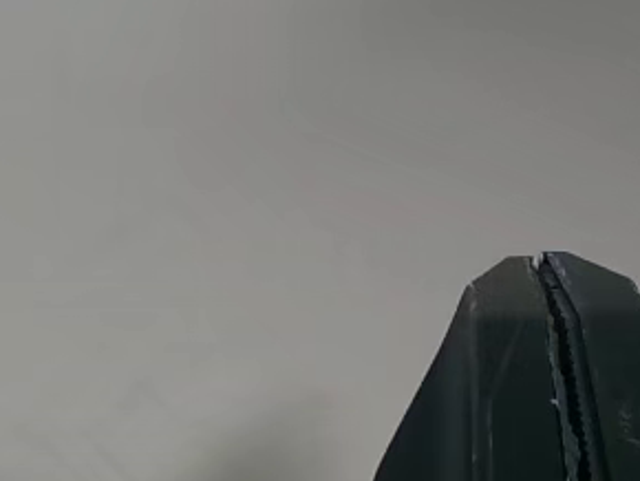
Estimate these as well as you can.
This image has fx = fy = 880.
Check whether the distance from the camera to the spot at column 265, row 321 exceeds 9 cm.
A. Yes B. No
A.
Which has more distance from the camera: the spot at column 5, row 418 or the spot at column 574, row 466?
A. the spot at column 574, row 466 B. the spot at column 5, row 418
B.
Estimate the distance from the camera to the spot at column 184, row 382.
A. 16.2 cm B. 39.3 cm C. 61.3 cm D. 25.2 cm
A.
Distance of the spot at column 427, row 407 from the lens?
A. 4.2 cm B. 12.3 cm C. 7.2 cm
C.
